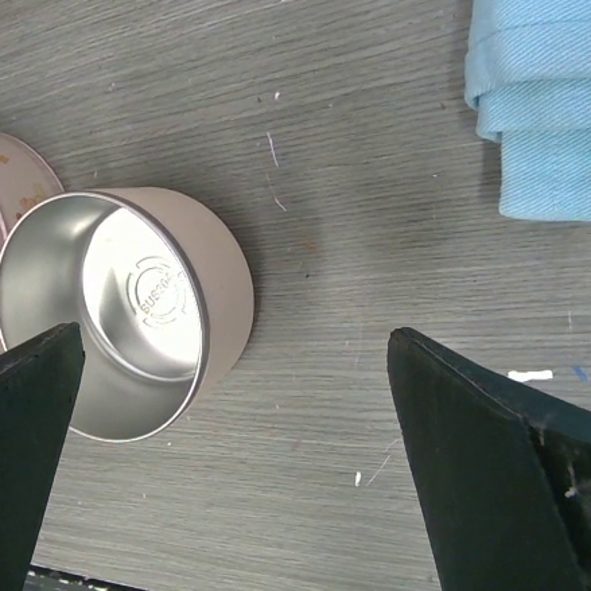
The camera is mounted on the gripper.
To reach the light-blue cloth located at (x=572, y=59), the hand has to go right.
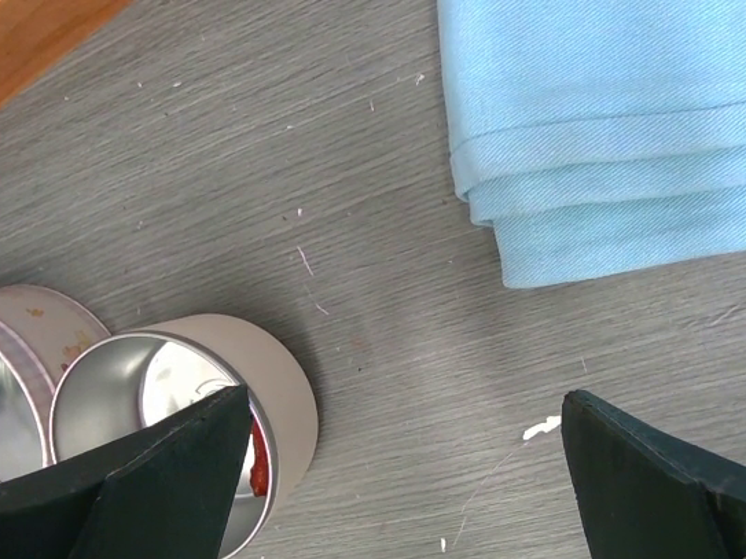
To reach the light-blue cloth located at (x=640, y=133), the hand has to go right.
